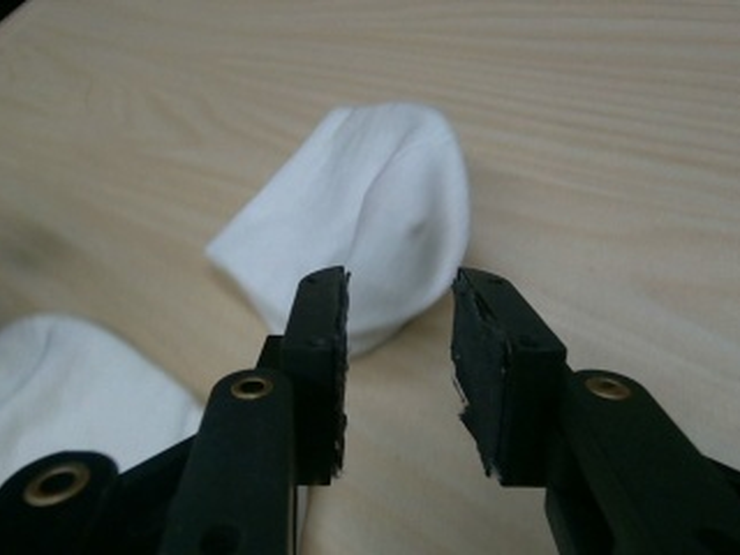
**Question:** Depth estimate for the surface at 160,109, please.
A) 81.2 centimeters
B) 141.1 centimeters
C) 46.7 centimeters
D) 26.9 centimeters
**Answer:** D

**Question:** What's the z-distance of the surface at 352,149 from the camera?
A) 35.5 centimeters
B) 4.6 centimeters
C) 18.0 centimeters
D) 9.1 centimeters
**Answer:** C

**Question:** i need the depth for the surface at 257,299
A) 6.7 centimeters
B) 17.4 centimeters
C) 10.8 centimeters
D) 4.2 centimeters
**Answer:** B

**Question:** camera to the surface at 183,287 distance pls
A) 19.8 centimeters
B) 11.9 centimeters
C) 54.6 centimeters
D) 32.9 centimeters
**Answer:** A

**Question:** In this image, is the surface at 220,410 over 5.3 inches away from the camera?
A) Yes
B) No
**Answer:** B

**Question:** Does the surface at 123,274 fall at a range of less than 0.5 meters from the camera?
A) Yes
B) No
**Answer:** A

